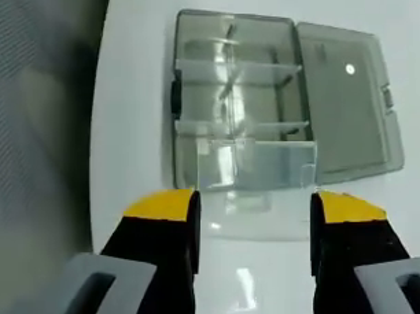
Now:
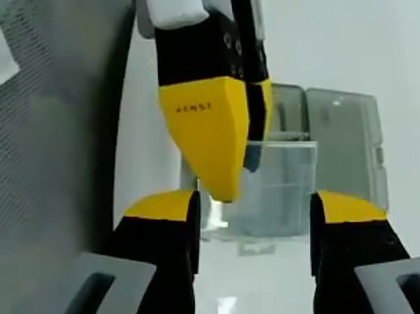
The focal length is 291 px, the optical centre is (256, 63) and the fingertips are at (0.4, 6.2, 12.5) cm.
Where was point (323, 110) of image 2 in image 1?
[318, 47]
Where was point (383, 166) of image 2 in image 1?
[393, 111]
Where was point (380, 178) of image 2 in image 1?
[391, 125]
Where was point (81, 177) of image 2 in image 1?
[58, 136]
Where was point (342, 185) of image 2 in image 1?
[346, 135]
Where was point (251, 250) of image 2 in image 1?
[245, 206]
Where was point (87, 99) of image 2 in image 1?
[65, 54]
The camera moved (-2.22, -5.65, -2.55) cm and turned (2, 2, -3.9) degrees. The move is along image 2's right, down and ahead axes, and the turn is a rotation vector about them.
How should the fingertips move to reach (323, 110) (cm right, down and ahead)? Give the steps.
In image 1: (318, 47)
Lens distortion: small
With the camera's turn undone = (318, 47) rotated by (-2, -2, 3.9) degrees = (308, 61)
Disparity in y = 61 - 110 = -49 px
Pixels from centre = 61 - 63 = -2 px
Depth = (focal length × move down - pixels from centre × move ahead) / disparity = (291 × (-5.65) - (-2) × (-2.55)) / (-49) = (-1644.15 - 5.1) / (-49) = -1649.25 / (-49) = 33.7 cm
Right of the camera ≈ 7.9 cm
Down from the camera ≈ 5.6 cm
From the fingertips = (right, down, depth) - fingertips = (7.9, 5.6, 33.7) - (0.4, 6.2, 12.5) = (7.5, -0.6, 21.2) cm
Would closing now pinch that exact spot? no
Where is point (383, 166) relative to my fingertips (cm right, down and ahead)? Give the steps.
In image 1: (393, 111)
Lens distortion: too large to triangulate
Depth by eye ≈ 32.6 cm
Right of the camera ≈ 16.0 cm
Down from the camera ≈ 13.0 cm
From the fingertips = (right, down, depth) - fingertips = (16.0, 13.0, 32.6) - (0.4, 6.2, 12.5) = (15.6, 6.8, 20.1) cm
Would closing now pinch that exact spot? no
